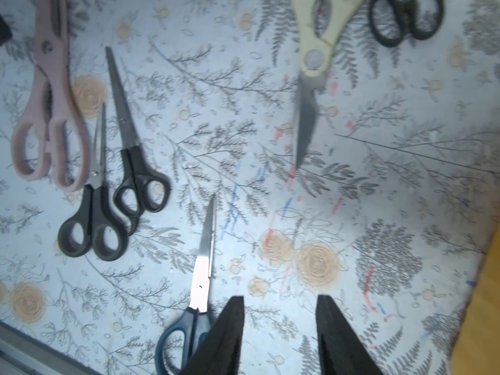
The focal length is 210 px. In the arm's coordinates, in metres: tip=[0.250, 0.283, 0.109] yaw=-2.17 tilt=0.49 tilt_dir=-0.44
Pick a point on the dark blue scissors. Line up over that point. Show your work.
Dark blue scissors: pixel (194, 323)
Where the gripper would land: (289, 250)
Offset right in the picture ≈ -0.084 m
Offset up in the picture ≈ -0.063 m
Picture right, in the arm's axes = (cos(yaw), sin(yaw)) = (cos(-2.17), sin(-2.17)) = (-0.564, -0.826)
Picture up, in the arm's axes = (-sin(yaw), cos(yaw)) = (0.826, -0.564)
Move = offset right × picture right + offset up × picture up = -0.084 × (-0.564, -0.826) + (-0.063) × (0.826, -0.564) = (-0.005, 0.105) m
Target = tip + move = (0.250, 0.283) + (-0.005, 0.105) = (0.245, 0.388) m
Distance to move = √((-0.005)² + 0.105²) = 0.105 m
Lined up before the move (within 0.02 m)? 0.105 ≥ 0.02, so no
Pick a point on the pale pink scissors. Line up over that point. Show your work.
Pale pink scissors: pixel (50, 44)
Where the gripper would land: (289, 250)
Offset right in the picture ≈ -0.222 m
Offset up in the picture ≈ 0.173 m
Picture right, in the arm's axes = (cos(yaw), sin(yaw)) = (cos(-2.17), sin(-2.17)) = (-0.564, -0.826)
Picture up, in the arm's axes = (-sin(yaw), cos(yaw)) = (0.826, -0.564)
Move = offset right × picture right + offset up × picture up = -0.222 × (-0.564, -0.826) + 0.173 × (0.826, -0.564) = (0.268, 0.086) m
Target = tip + move = (0.250, 0.283) + (0.268, 0.086) = (0.518, 0.369) m
Distance to move = √(0.268² + 0.086²) = 0.281 m
Lined up before the move (within 0.02 m)? 0.281 ≥ 0.02, so no
